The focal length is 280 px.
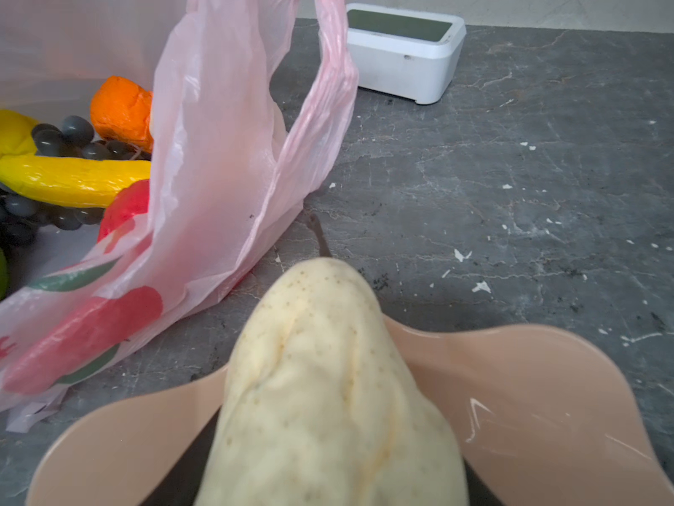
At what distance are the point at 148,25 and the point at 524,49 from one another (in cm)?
38.3

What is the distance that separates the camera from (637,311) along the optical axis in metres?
0.176

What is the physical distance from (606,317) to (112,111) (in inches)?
14.92

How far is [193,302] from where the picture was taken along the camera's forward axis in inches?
6.43

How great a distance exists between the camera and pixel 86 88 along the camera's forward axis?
234 millimetres

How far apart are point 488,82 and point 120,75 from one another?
0.354 meters

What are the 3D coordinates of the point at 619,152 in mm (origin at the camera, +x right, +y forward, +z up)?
(230, 242, 76)

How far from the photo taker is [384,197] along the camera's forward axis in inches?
9.14

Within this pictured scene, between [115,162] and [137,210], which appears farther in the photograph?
[115,162]

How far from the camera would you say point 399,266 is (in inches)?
7.84

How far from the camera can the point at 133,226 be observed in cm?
13.7

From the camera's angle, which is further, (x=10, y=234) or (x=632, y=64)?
(x=632, y=64)

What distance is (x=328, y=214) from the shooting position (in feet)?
0.741

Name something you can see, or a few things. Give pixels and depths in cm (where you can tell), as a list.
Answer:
- peach bowl (529, 416): 10.7 cm
- pale beige fake fruit (332, 385)

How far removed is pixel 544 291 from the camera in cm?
18.5

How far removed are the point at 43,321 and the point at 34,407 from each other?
7.6 centimetres

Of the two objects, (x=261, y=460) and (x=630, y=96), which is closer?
(x=261, y=460)

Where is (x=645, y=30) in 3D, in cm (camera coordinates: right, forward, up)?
(34.4, 33.5, 23.2)
